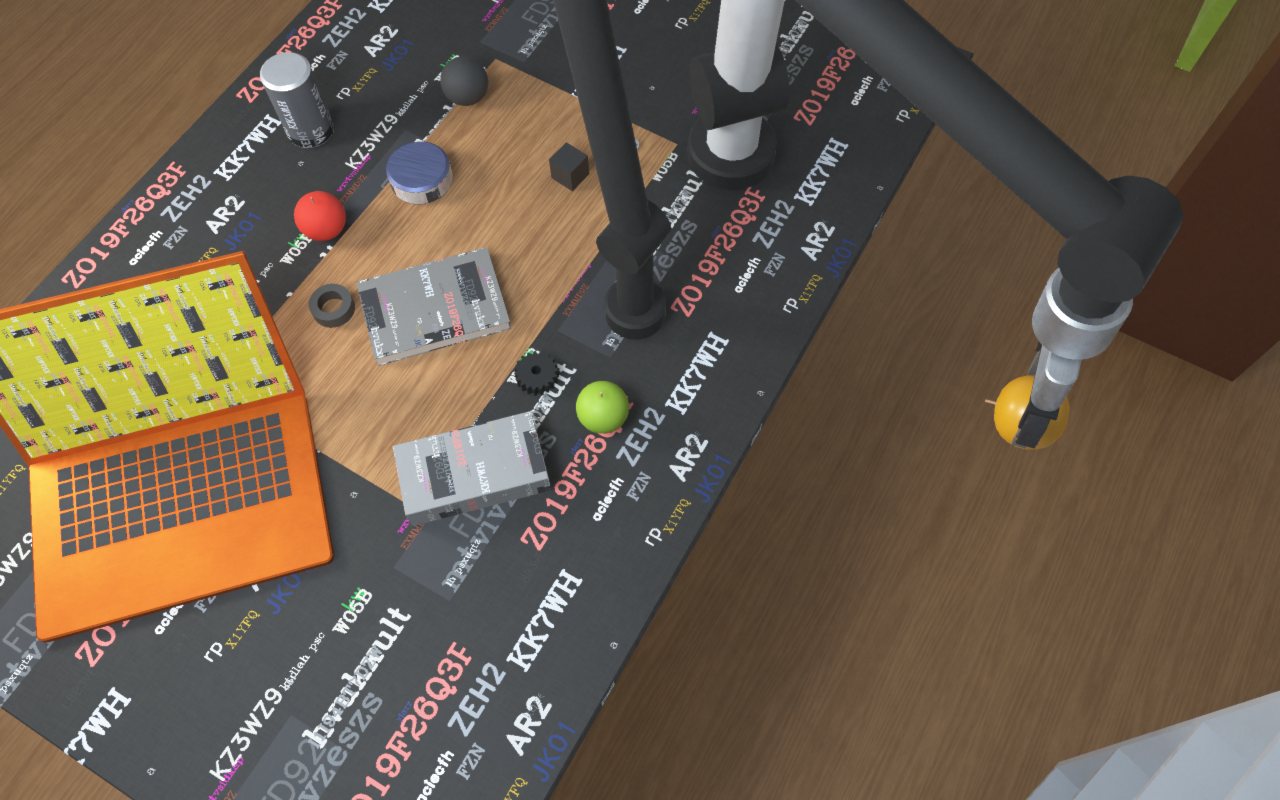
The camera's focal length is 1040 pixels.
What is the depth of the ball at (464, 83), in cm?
138.0
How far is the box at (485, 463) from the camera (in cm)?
119.1
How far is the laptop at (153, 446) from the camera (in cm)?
115.1
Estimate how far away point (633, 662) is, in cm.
191.4
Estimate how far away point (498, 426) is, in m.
1.225
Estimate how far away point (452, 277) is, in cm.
133.9
